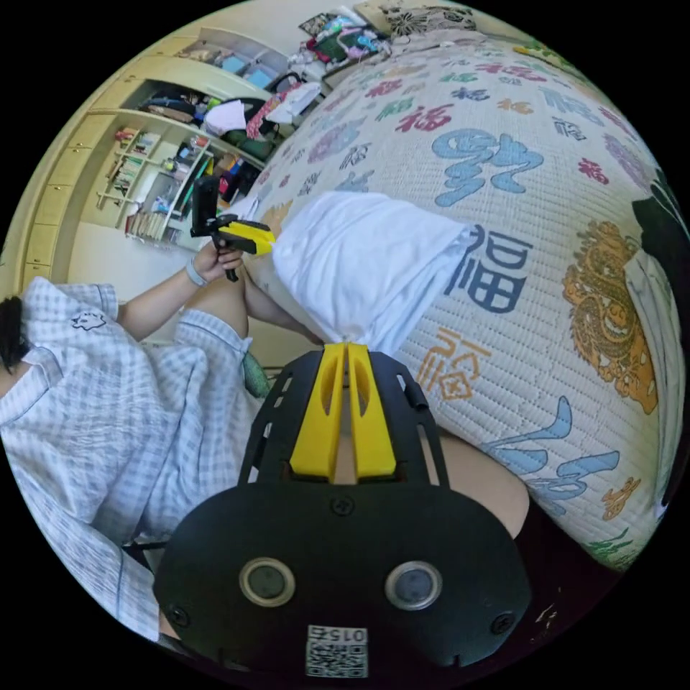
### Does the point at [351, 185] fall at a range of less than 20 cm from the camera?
no

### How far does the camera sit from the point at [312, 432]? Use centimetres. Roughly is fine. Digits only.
7

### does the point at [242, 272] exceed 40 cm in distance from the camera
yes

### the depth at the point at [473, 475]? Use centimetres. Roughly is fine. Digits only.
16

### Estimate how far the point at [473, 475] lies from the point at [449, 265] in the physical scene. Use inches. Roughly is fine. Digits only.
9

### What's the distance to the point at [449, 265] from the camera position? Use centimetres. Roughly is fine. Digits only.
21

